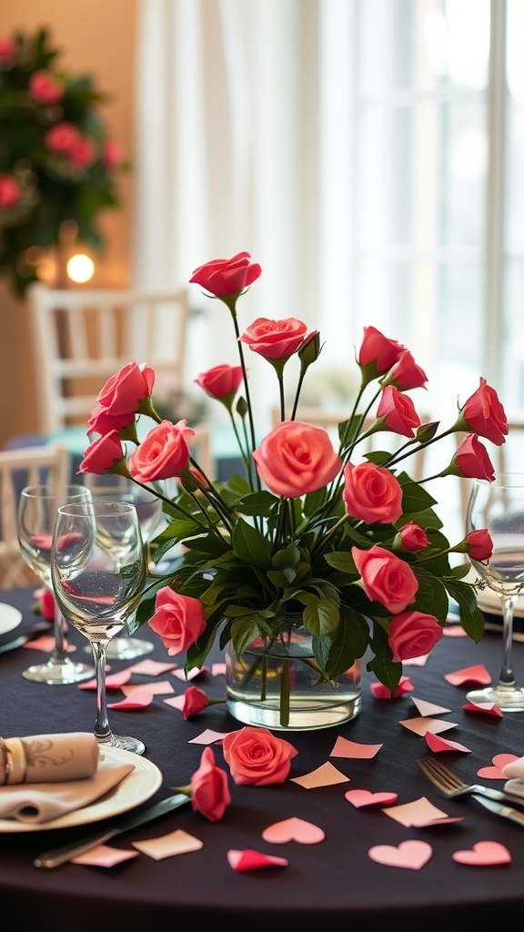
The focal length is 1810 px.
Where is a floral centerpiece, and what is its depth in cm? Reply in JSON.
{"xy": [300, 517], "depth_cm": 171.9}
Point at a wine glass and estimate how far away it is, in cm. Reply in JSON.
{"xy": [100, 584], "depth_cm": 155.8}
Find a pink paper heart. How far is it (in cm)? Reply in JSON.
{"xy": [402, 855], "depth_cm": 140.4}
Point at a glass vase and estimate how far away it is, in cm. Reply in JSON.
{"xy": [289, 684], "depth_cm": 163.1}
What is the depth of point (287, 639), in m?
1.616
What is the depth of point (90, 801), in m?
1.459
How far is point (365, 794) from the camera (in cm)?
151.5
